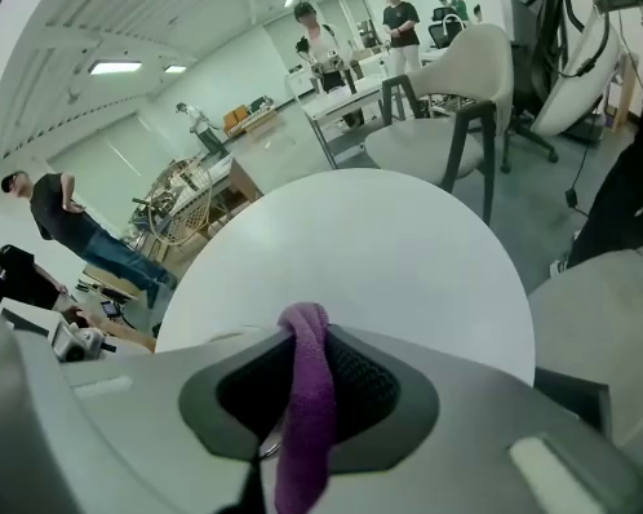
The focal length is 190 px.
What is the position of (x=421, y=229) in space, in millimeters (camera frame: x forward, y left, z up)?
(186, -102, 27)

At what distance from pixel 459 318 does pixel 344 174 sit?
0.241 meters

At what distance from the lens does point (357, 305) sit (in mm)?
183

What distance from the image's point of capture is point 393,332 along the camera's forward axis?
15.7cm

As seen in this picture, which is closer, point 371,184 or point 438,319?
point 438,319

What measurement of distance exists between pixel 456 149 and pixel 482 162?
156mm

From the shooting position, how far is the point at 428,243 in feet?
0.577

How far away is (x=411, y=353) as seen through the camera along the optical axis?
0.078 meters

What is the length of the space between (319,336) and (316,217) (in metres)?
0.188

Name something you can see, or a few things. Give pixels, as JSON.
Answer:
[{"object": "cloth", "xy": [304, 426]}]

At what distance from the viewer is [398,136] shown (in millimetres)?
642

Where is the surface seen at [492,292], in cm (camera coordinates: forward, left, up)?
(12.9, -13.6, -3.2)

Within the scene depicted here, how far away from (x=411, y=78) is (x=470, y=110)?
51.0 cm

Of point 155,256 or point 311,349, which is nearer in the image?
point 311,349

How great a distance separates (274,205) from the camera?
12.95 inches

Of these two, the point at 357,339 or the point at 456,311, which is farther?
the point at 456,311

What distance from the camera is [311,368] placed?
0.101 meters

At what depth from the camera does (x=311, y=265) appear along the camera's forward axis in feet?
0.756
